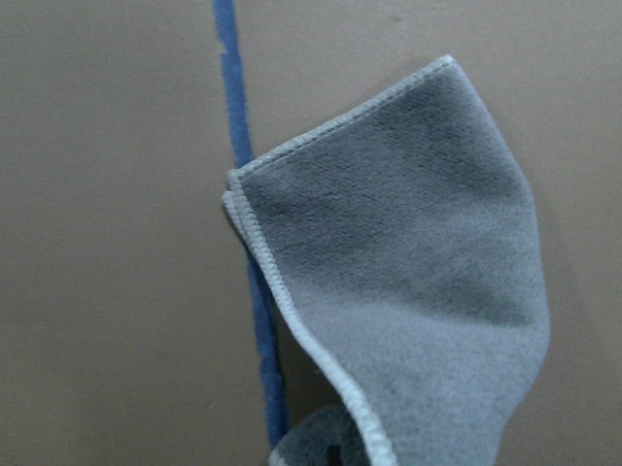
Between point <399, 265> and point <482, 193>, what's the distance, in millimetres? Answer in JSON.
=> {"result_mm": 50}
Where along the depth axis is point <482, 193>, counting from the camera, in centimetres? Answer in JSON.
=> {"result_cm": 20}
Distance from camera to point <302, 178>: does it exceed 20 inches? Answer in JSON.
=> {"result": false}
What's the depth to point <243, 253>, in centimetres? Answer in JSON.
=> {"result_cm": 20}
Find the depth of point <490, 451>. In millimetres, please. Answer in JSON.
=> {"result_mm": 154}
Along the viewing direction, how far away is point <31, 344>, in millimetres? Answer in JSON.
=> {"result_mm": 199}
